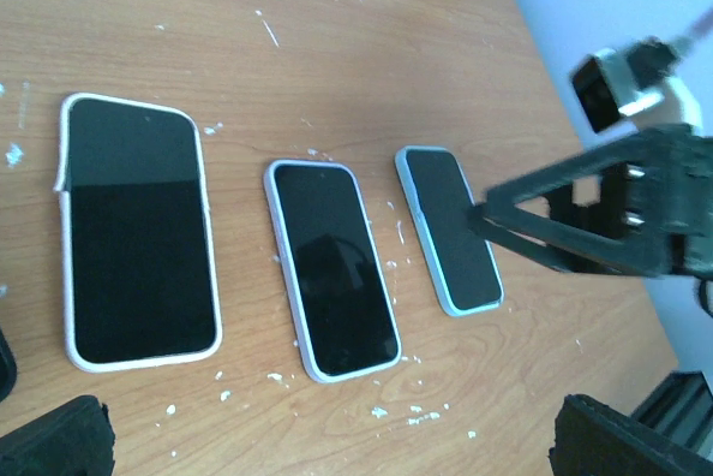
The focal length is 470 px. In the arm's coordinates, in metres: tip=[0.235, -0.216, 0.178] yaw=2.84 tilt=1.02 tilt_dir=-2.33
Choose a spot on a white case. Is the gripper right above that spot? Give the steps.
White case: at (151, 362)
Spot straight below the gripper: (124, 450)
Gap right in the picture ≈ 0.004 m
Gap up in the picture ≈ 0.041 m
Picture right, in the arm's axes = (cos(yaw), sin(yaw)) = (cos(2.84), sin(2.84)) = (-0.955, 0.297)
Picture up, in the arm's axes = (-sin(yaw), cos(yaw)) = (-0.297, -0.955)
Move = gap right × picture right + gap up × picture up = 0.004 × (-0.955, 0.297) + 0.041 × (-0.297, -0.955) = (-0.016, -0.038) m
Goal = tip + move = (0.235, -0.216) + (-0.016, -0.038) = (0.219, -0.254) m
Length of the move = √((-0.016)² + (-0.038)²) = 0.041 m
Lined up (within 0.02 m)? 0.041 ≥ 0.02, so no
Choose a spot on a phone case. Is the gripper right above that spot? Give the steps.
Phone case: at (282, 238)
Spot straight below the gripper: (124, 450)
Gap right in the picture ≈ 0.073 m
Gap up in the picture ≈ 0.129 m
Picture right, in the arm's axes = (cos(yaw), sin(yaw)) = (cos(2.84), sin(2.84)) = (-0.955, 0.297)
Picture up, in the arm's axes = (-sin(yaw), cos(yaw)) = (-0.297, -0.955)
Move = gap right × picture right + gap up × picture up = 0.073 × (-0.955, 0.297) + 0.129 × (-0.297, -0.955) = (-0.108, -0.102) m
Goal = tip + move = (0.235, -0.216) + (-0.108, -0.102) = (0.127, -0.318) m
Length of the move = √((-0.108)² + (-0.102)²) = 0.149 m
Lined up (within 0.02 m)? 0.149 ≥ 0.02, so no
